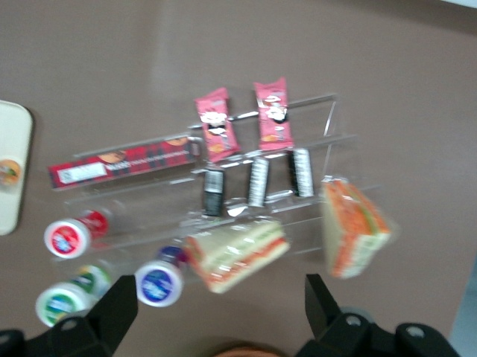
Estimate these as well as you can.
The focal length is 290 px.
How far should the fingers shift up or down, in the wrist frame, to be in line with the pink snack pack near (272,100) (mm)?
up by 145 millimetres
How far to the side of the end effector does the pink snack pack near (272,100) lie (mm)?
right by 61 millimetres
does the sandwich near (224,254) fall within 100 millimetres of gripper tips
no
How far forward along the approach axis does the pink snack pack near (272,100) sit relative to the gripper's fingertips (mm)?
367 millimetres
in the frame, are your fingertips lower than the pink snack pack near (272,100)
yes
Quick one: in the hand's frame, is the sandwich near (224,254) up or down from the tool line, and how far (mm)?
down by 62 millimetres
